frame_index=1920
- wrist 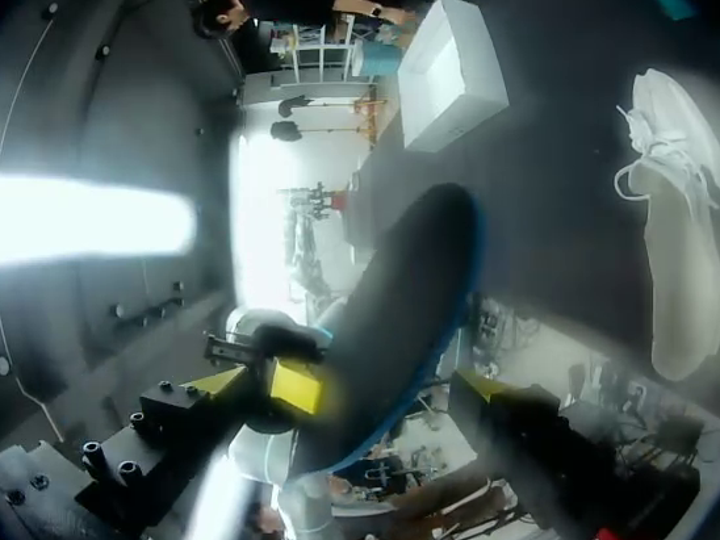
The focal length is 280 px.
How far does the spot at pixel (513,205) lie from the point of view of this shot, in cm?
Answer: About 45 cm.
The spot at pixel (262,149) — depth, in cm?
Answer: About 434 cm.
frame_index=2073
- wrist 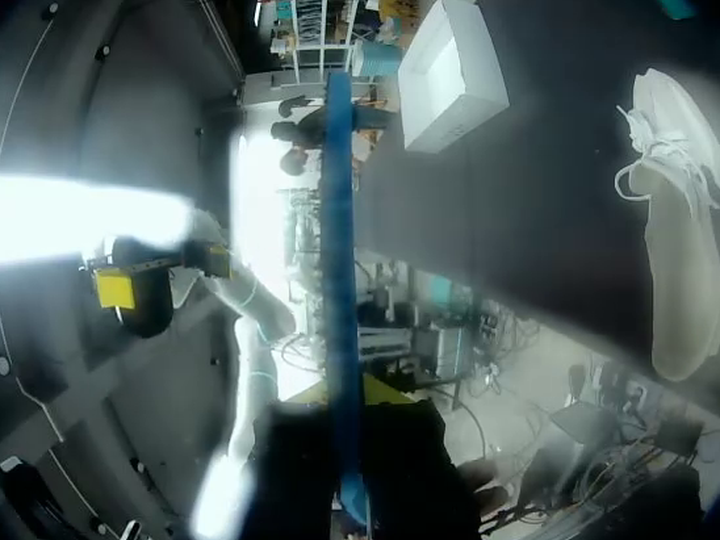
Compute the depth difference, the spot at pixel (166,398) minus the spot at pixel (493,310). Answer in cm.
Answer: About 97 cm.
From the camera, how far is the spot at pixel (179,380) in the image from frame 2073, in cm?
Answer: About 306 cm.
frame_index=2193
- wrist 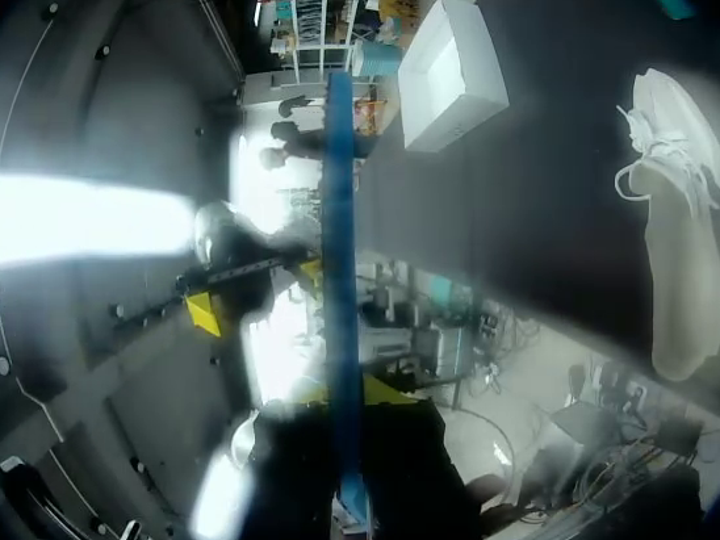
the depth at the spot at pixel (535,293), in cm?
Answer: About 41 cm.
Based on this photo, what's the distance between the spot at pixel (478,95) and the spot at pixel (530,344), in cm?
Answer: About 141 cm.
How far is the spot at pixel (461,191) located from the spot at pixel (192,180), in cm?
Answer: About 436 cm.
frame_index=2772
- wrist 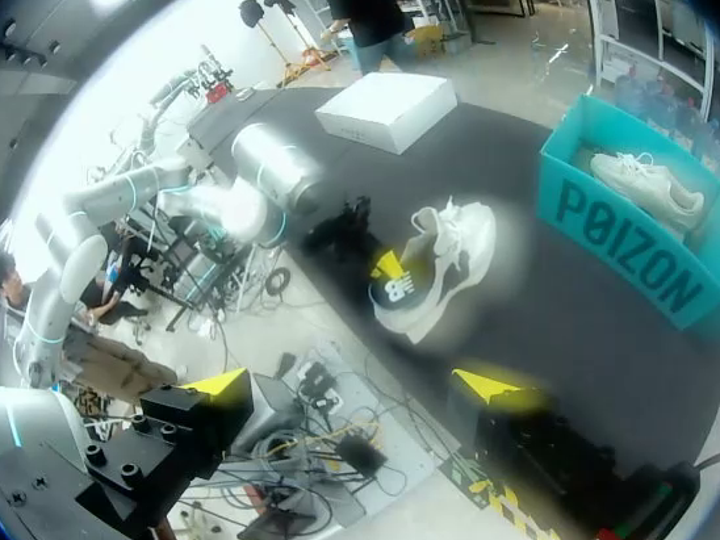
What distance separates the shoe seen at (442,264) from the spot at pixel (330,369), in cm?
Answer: About 96 cm.
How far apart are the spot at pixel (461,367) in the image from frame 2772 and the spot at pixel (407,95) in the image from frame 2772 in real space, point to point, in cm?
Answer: About 70 cm.
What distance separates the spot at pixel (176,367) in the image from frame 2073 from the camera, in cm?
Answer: About 304 cm.
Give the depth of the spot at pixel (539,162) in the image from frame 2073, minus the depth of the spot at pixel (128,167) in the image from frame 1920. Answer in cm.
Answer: -178 cm.
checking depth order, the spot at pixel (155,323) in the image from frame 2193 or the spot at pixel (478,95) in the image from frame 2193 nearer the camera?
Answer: The spot at pixel (478,95) in the image from frame 2193.
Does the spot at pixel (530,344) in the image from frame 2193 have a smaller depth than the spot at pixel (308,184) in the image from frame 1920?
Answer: Yep.
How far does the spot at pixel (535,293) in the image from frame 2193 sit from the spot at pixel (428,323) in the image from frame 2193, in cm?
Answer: About 167 cm.
